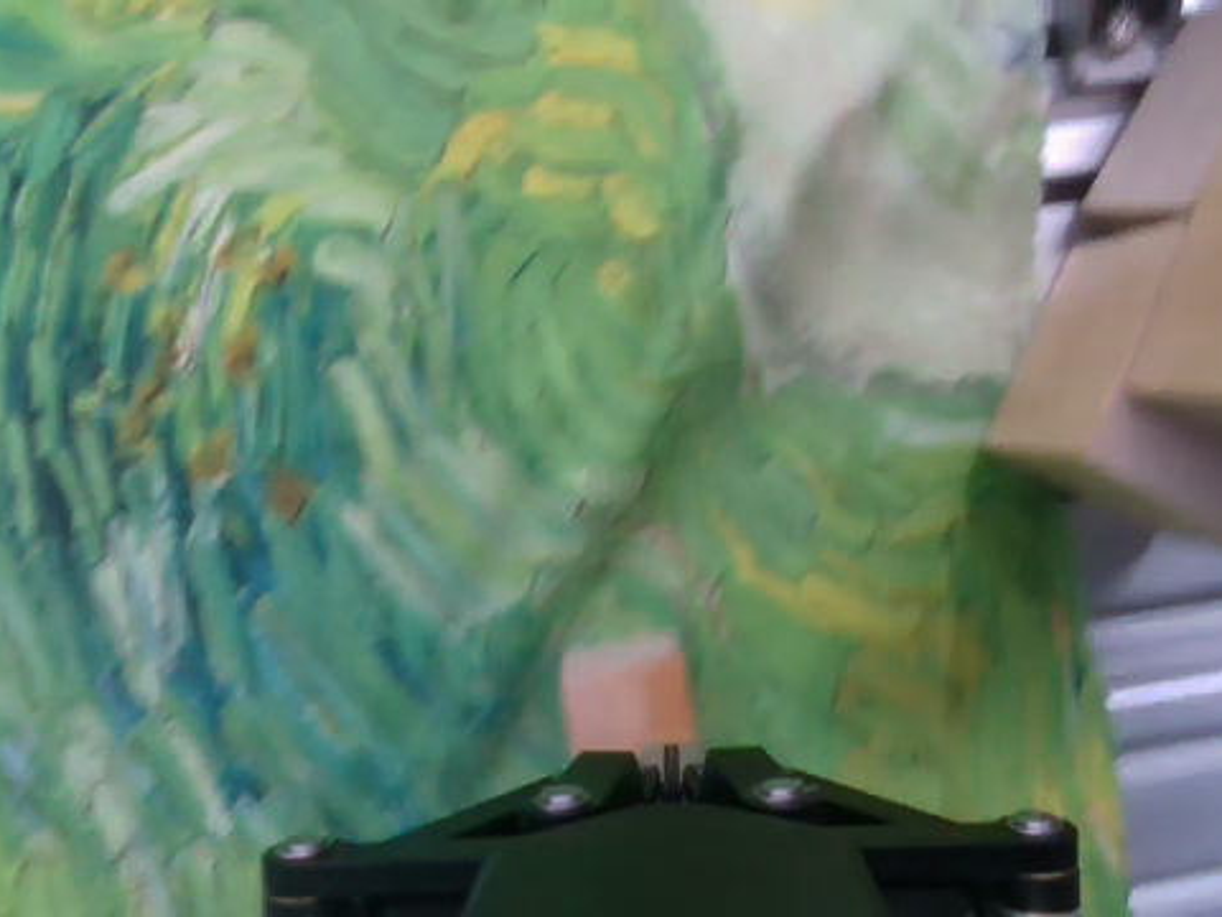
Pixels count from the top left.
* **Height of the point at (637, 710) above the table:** 1 inch
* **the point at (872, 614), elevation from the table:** 0 inches
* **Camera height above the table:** 12 inches
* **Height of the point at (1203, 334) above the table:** 3 inches
